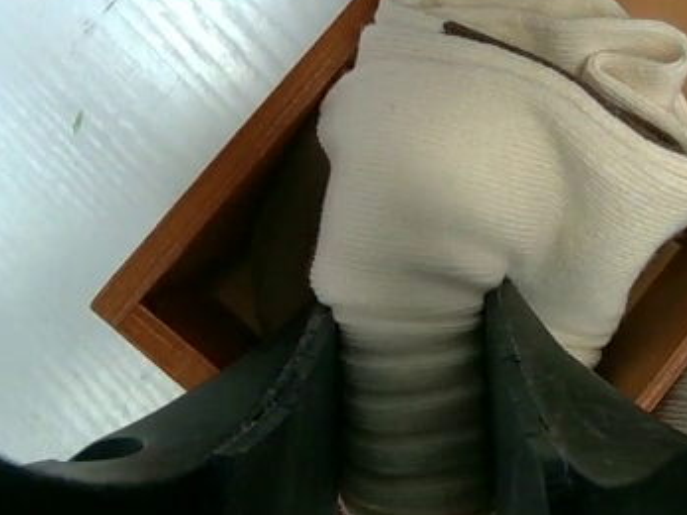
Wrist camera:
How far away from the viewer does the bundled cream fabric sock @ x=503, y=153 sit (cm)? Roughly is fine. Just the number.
12
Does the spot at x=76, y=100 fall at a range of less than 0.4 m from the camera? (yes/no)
yes
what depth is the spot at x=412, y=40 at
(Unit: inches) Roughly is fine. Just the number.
5
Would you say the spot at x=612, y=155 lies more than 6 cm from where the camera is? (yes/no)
yes
